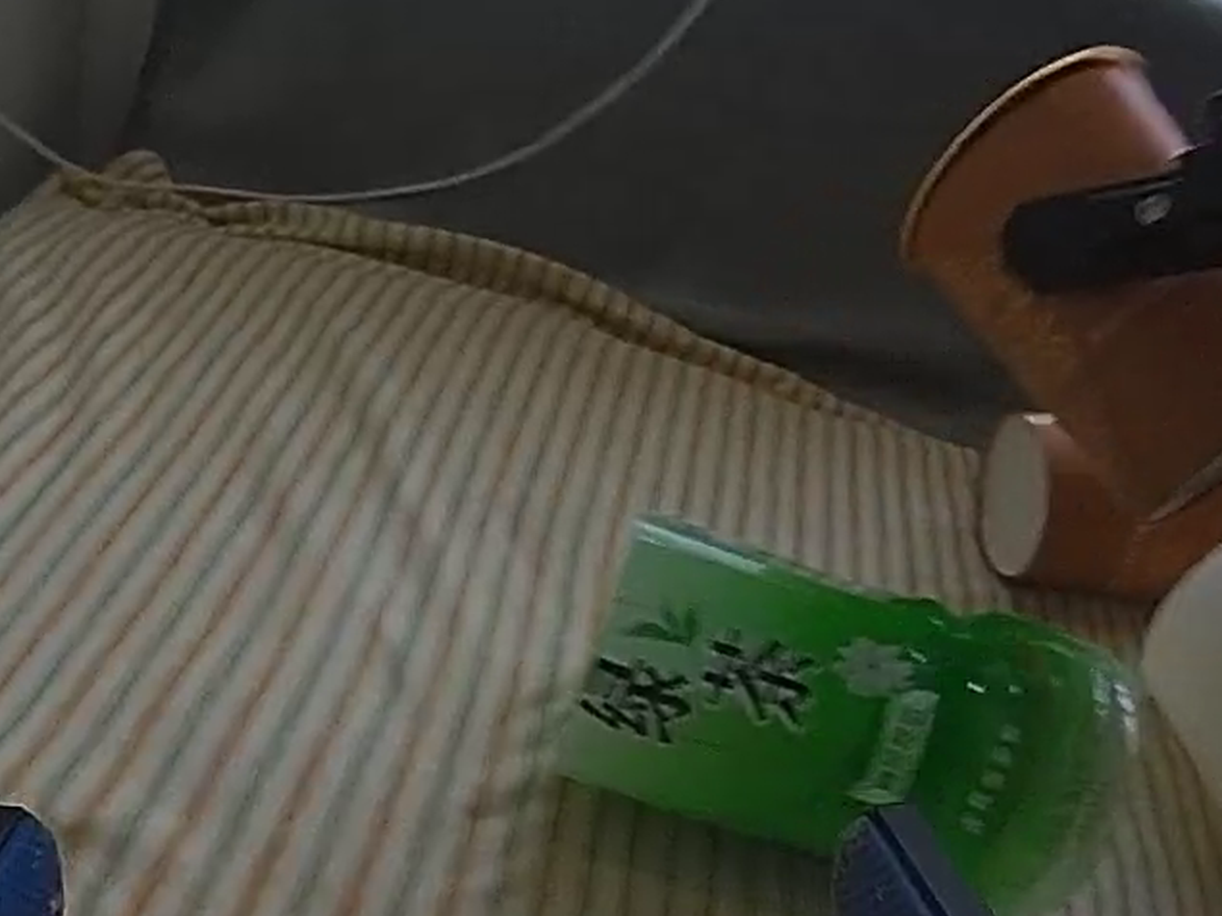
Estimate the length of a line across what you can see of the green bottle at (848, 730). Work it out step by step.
Real size ≈ 5.4 cm
Opposite edges: (810, 849), (892, 596)
Size in pixels = √((892 - 810)² + (849 - 596)²) = 266 px
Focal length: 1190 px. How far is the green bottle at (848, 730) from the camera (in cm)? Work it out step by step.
Depth = focal length · real size / size in pixels = 1190 · 5.4 / 266 = 24.2 cm
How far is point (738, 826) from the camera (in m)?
0.230
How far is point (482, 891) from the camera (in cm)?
22.6
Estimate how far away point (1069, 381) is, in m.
0.234
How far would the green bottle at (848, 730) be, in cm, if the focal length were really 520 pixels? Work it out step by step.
Depth = focal length · real size / size in pixels = 520 · 5.4 / 266 = 10.6 cm
